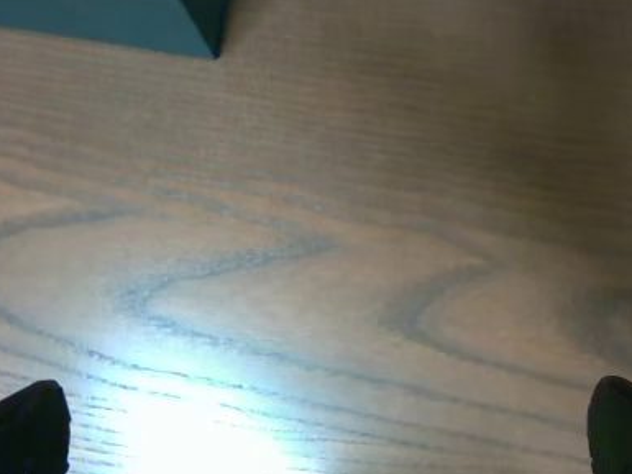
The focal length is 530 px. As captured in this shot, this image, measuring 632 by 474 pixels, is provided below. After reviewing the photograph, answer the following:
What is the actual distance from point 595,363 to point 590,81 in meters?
0.147

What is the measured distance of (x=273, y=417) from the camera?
0.274m

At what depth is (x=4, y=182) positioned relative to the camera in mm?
281

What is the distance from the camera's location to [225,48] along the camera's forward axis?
0.920ft

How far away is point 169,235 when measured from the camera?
278mm

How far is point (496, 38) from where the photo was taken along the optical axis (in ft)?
0.911

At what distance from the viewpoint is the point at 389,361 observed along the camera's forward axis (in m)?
0.274

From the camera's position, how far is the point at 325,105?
278 millimetres

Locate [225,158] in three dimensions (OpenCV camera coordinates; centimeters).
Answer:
(-4.7, -4.1, 27.9)

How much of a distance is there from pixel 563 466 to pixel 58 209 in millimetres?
293

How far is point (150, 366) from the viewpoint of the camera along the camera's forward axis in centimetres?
27.7

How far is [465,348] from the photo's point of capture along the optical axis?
27.3 centimetres

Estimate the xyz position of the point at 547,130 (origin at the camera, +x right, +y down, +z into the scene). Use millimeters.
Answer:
(121, -56, 276)

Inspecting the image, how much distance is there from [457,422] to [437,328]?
0.048 meters

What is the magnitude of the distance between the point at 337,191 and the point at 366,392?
105 mm

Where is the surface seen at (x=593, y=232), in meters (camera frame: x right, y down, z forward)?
(0.144, -0.003, 0.273)

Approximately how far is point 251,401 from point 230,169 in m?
0.120

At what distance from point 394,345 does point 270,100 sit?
5.61 inches
